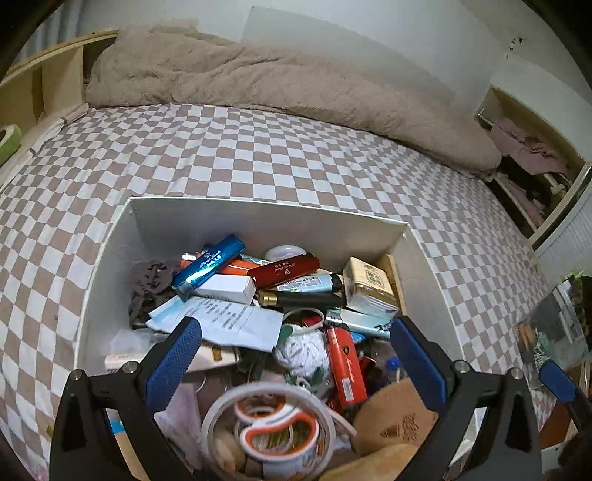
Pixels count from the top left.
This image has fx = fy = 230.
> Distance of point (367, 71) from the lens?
~31 inches
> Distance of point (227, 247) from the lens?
~8 inches
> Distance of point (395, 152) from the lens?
~28 inches
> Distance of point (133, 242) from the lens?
~7 inches
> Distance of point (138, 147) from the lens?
~15 inches
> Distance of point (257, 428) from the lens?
~5 inches
